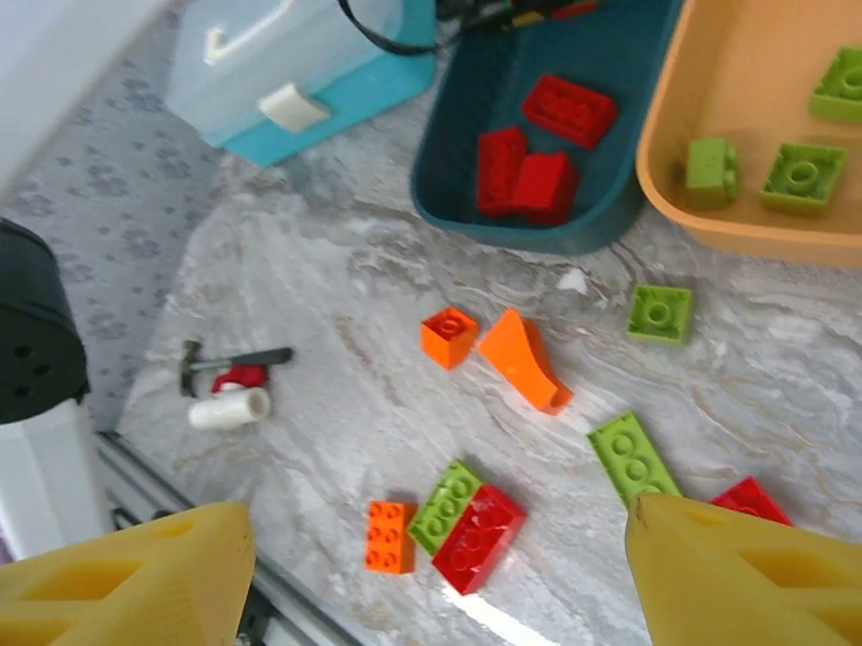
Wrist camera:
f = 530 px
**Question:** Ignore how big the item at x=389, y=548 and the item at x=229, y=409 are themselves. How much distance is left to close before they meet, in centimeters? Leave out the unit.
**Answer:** 16

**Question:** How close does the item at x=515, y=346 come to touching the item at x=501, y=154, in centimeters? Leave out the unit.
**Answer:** 8

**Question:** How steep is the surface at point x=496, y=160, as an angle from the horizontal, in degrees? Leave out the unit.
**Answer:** 1

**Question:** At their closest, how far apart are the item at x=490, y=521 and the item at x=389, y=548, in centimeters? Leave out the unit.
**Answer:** 3

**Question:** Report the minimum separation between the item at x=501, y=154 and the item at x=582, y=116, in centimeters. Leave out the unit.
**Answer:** 1

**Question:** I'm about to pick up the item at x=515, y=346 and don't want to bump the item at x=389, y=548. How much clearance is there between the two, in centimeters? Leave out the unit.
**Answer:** 12

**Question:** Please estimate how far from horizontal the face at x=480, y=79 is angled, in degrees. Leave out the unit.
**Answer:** 81

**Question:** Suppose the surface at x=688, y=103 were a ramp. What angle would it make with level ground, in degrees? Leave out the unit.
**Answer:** 81

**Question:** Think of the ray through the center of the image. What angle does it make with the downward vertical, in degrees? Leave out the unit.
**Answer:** 38

